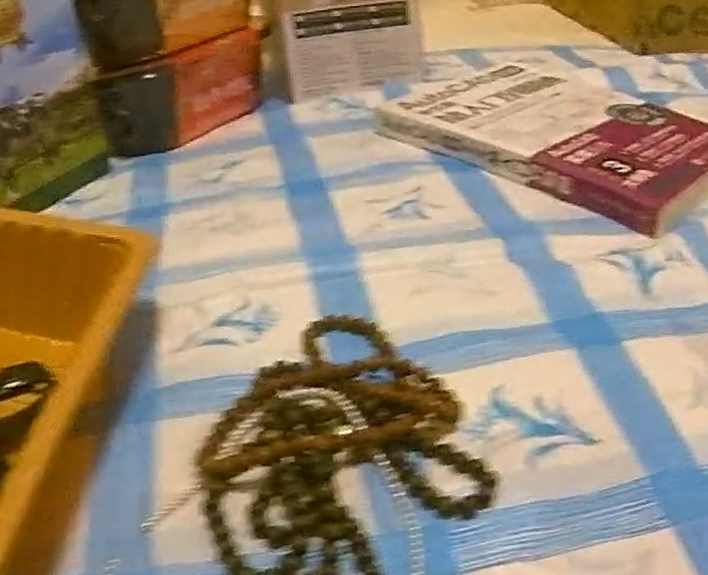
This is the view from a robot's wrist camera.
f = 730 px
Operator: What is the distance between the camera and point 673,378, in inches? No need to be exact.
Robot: 13 in or so.
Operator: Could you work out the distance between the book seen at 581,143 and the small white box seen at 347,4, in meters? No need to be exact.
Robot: Roughly 0.26 m in a straight line.
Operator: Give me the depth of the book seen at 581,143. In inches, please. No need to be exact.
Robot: That's 20 in.
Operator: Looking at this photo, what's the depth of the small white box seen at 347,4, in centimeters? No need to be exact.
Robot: 65 cm, roughly.
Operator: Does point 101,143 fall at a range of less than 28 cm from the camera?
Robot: No.
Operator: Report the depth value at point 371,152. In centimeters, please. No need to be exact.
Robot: Approximately 57 cm.
